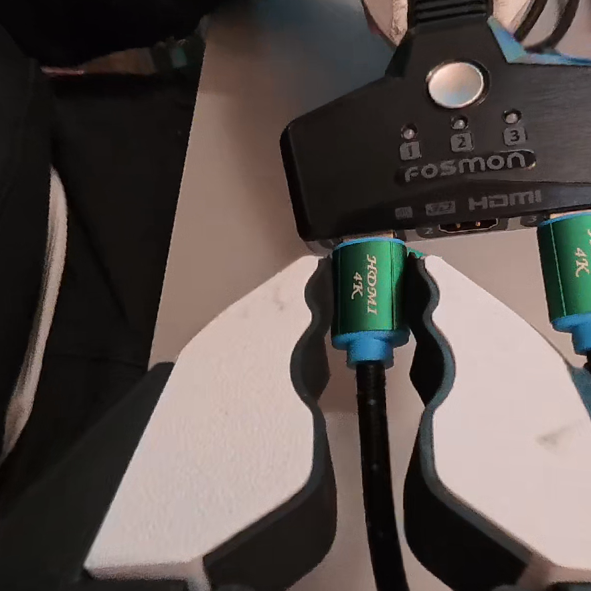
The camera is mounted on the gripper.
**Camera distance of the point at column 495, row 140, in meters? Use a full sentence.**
The estimated depth of the point at column 495, row 140 from the camera is 0.140 m.

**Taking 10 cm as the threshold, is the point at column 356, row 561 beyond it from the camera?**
yes

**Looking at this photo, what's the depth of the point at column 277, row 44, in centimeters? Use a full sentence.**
The estimated depth of the point at column 277, row 44 from the camera is 34.0 cm.

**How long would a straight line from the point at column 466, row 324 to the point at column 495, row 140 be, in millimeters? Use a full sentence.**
Taking depth into account, the point at column 466, row 324 and the point at column 495, row 140 are 66 mm apart.

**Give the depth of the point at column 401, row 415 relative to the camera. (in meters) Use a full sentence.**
The distance from the camera to the point at column 401, row 415 is 0.252 m.

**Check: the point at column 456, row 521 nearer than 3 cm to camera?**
no

